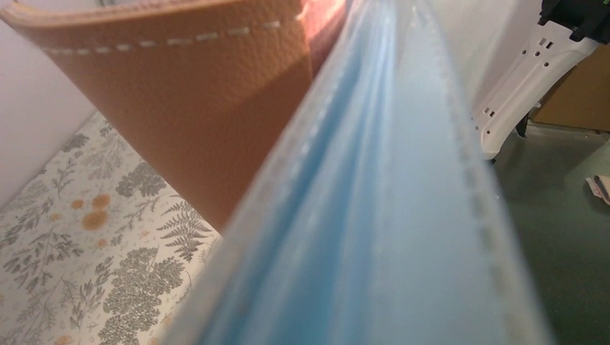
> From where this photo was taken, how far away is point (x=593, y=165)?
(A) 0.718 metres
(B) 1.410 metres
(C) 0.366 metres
A
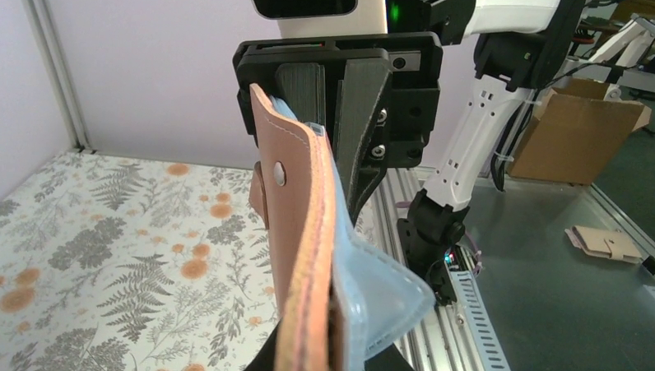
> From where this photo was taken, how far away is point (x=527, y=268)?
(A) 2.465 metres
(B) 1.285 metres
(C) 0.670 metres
C
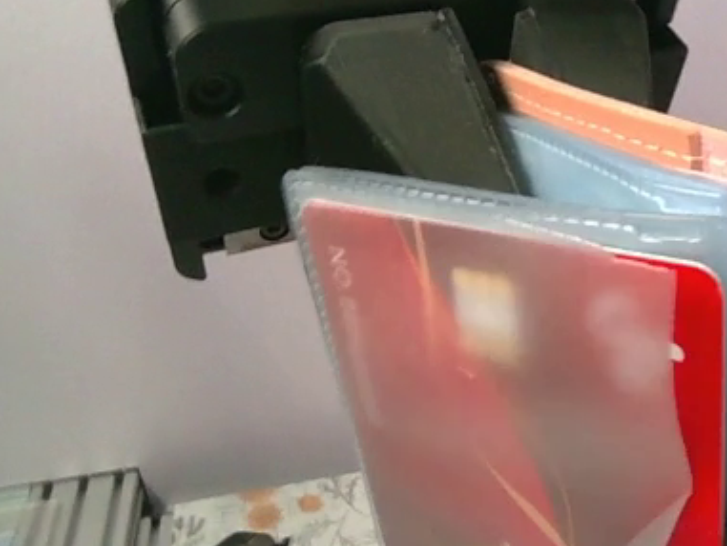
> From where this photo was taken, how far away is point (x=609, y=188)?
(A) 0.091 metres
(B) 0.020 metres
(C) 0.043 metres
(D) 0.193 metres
A
